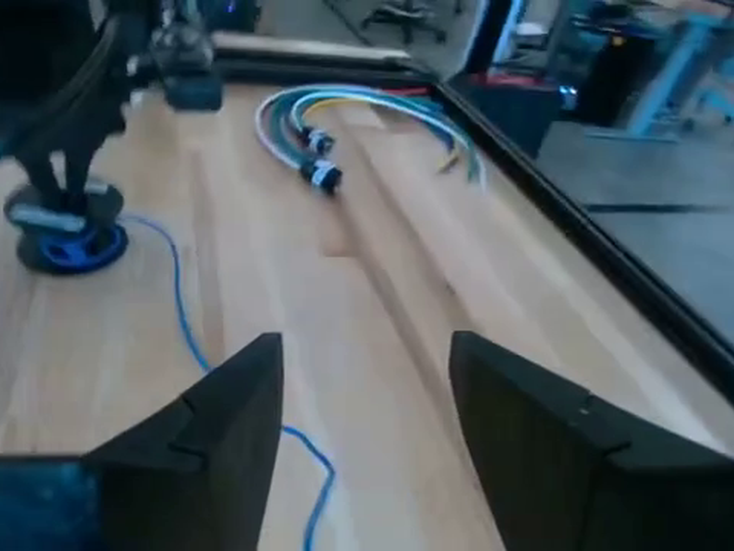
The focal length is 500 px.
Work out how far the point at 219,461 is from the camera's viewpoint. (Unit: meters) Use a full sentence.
The depth of the point at 219,461 is 0.060 meters.

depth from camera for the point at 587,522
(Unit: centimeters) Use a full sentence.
Relative to the camera, the point at 587,522 sits at a depth of 6.3 centimeters.

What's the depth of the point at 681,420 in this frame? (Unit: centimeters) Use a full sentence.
The z-distance from the camera to the point at 681,420 is 31.8 centimeters.

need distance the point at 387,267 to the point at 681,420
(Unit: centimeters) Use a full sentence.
Going straight from the point at 387,267 to the point at 681,420 covers 20.5 centimeters.

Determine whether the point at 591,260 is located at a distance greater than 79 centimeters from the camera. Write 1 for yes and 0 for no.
0

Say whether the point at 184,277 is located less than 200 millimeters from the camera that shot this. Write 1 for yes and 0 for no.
0

